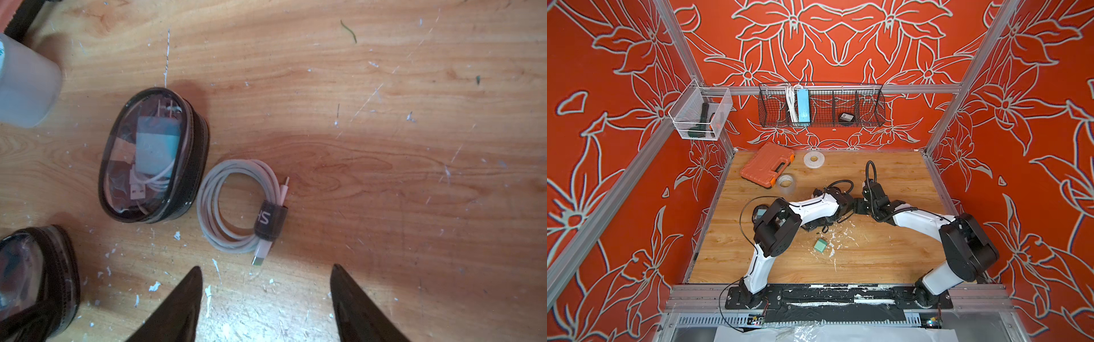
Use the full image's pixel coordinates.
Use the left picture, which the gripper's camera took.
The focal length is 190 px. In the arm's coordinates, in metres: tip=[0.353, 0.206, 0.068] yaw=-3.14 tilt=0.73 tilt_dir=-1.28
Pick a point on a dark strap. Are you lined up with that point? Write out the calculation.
Dark strap: at (268, 219)
Going straight down, the gripper lands at: (286, 255)
Error right in the picture: about -0.009 m
Error up in the picture: about 0.026 m
Picture right, in the arm's axes = (cos(yaw), sin(yaw)) = (cos(-3.14), sin(-3.14)) = (-1.000, -0.002)
Picture up, in the arm's axes = (-sin(yaw), cos(yaw)) = (0.002, -1.000)
Move = error right * picture right + error up * picture up = -0.009 * (-1.000, -0.002) + 0.026 * (0.002, -1.000) = (0.009, -0.026) m
New position = tip + move = (0.353, 0.206) + (0.009, -0.026) = (0.362, 0.180) m
Length of the move = sqrt(0.009^2 + (-0.026)^2) = 0.028 m
Lined up (within 0.02 m)? 0.028 >= 0.02, so no
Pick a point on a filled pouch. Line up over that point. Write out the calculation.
Filled pouch: at (154, 153)
Going straight down, the gripper lands at: (286, 255)
Error right in the picture: about -0.104 m
Error up in the picture: about 0.073 m
Picture right, in the arm's axes = (cos(yaw), sin(yaw)) = (cos(-3.14), sin(-3.14)) = (-1.000, -0.002)
Picture up, in the arm's axes = (-sin(yaw), cos(yaw)) = (0.002, -1.000)
Move = error right * picture right + error up * picture up = -0.104 * (-1.000, -0.002) + 0.073 * (0.002, -1.000) = (0.104, -0.073) m
New position = tip + move = (0.353, 0.206) + (0.104, -0.073) = (0.457, 0.133) m
Length of the move = sqrt(0.104^2 + (-0.073)^2) = 0.127 m
Lined up before the move (within 0.02 m)? 0.127 >= 0.02, so no
